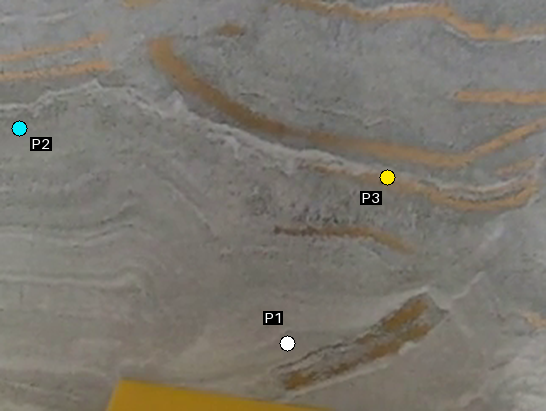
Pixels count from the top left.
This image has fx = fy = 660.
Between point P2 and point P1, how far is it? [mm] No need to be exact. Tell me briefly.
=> That's roughly 48 mm.
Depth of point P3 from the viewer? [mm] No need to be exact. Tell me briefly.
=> The camera is 90 mm from point P3.
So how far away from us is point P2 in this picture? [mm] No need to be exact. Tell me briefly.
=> 86 mm from the camera.
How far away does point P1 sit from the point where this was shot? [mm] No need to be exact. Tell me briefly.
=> The depth is 94 mm.
